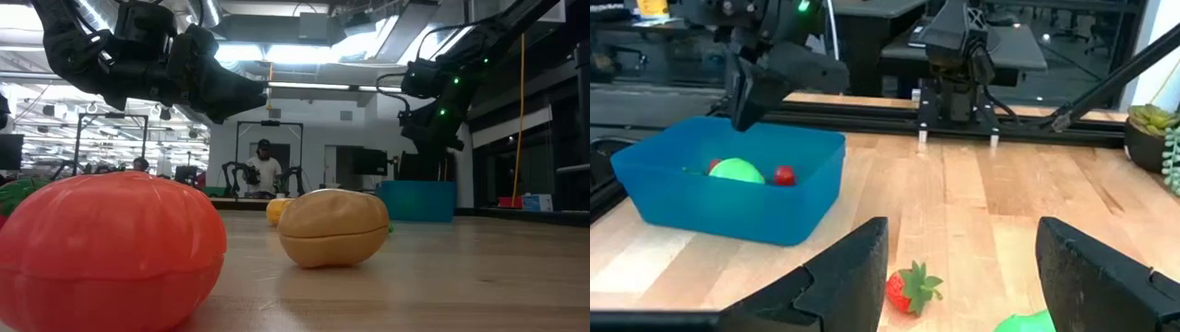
The alignment correction needed for the loose strawberry at (910, 290) in the gripper's own frame is 2.4cm to the left and 13.1cm down.
The along-axis distance from the fingertips to the loose strawberry at (910, 290) works out to 14.9cm.
